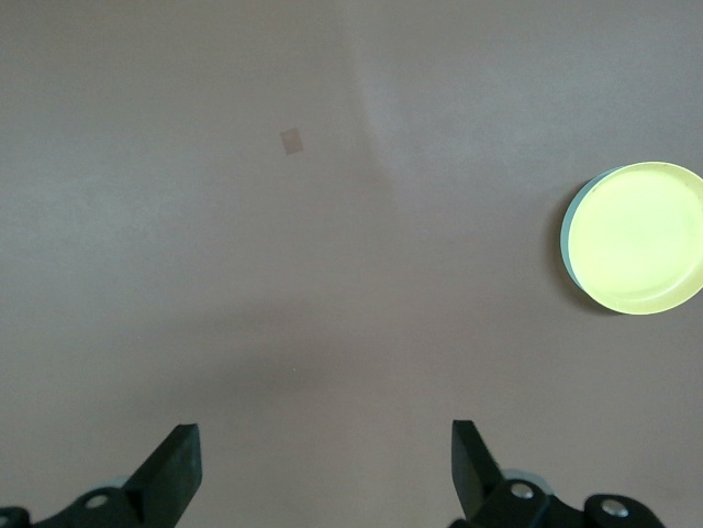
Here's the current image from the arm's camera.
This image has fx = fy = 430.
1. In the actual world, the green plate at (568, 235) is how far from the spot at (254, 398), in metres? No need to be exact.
Just about 0.47 metres.
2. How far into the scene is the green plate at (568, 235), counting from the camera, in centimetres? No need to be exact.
Somewhere near 52 centimetres.
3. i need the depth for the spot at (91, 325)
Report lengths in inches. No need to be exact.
Roughly 23 inches from the viewpoint.
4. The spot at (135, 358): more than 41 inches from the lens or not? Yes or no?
No.
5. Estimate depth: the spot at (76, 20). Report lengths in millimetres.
It's roughly 535 millimetres from the lens.
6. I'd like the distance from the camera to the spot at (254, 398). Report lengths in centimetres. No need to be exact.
Somewhere near 59 centimetres.
